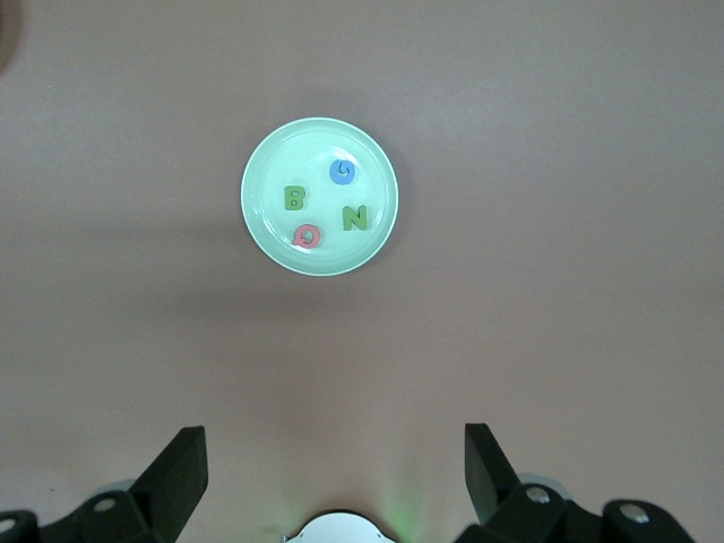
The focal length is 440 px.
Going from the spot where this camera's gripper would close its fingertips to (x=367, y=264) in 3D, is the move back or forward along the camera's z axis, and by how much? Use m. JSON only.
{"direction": "forward", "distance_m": 0.435}

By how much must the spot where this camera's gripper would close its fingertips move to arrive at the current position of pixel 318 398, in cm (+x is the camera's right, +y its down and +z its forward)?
(-5.8, 12.6, 48.5)

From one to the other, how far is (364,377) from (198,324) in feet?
0.82

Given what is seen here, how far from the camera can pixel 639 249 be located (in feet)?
1.95

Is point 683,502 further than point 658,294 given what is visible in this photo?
Yes

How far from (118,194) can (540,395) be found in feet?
2.16

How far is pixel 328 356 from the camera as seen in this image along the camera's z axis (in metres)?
0.63

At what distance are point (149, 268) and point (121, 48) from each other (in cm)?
27.8

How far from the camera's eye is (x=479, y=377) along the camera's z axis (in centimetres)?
64.1

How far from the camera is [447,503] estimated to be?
0.70m

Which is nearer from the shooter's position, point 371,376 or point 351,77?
point 351,77

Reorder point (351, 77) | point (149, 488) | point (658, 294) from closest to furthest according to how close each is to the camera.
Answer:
point (149, 488) → point (351, 77) → point (658, 294)

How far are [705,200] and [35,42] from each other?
874 mm

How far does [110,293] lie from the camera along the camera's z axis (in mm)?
609

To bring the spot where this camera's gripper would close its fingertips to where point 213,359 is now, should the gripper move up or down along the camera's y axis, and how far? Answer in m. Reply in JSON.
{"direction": "down", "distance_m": 0.065}

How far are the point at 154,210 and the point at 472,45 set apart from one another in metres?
0.46

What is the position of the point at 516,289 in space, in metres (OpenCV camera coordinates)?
(0.211, 0.022, 0.608)

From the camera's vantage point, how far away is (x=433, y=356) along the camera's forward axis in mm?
633

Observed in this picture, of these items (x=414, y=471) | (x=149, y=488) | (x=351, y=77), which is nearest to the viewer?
(x=149, y=488)

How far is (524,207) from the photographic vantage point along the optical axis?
0.58 meters

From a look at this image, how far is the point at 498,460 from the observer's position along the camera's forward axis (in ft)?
0.40

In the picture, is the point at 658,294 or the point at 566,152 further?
the point at 658,294

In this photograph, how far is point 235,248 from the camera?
0.59 metres

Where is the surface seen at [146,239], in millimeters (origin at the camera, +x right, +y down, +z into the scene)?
(-295, -46, 589)

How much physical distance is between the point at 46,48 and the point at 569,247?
71.1 centimetres

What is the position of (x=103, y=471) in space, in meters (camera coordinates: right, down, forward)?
(-0.410, 0.311, 0.681)

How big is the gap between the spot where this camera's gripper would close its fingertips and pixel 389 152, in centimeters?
45.5
